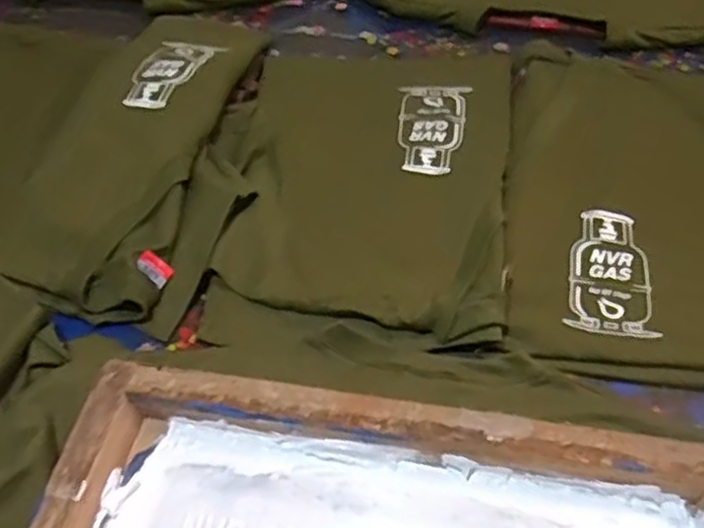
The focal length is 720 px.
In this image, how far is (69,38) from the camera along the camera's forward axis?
2.744 ft

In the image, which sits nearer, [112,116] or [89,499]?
[89,499]

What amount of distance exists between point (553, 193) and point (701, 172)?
5.23 inches

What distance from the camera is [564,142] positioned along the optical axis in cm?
66.0

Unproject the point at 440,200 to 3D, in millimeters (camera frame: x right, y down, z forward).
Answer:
(79, -57, 637)

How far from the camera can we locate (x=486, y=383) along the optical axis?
52.7 centimetres

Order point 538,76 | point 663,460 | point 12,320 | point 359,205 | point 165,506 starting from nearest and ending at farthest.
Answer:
point 663,460
point 165,506
point 12,320
point 359,205
point 538,76

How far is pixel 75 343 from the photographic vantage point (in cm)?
57.1

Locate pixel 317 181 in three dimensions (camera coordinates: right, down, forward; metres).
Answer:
(-0.031, -0.076, 0.662)

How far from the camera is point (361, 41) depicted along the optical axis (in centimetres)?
81.6

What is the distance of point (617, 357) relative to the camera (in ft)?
1.79

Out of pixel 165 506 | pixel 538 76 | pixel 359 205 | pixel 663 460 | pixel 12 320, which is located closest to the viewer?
pixel 663 460

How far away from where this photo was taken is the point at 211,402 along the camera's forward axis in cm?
49.1

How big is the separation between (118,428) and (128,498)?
0.05 meters

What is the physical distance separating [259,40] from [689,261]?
0.51 metres

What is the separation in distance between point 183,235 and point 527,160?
0.31 meters

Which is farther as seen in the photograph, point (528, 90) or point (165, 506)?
point (528, 90)

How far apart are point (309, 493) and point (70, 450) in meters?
0.16

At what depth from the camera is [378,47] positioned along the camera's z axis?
80.5 centimetres

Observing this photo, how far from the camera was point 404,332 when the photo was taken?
56.4 cm

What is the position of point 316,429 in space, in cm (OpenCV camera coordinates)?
(-2.3, 11.0, 48.1)

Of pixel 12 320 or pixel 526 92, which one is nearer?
pixel 12 320
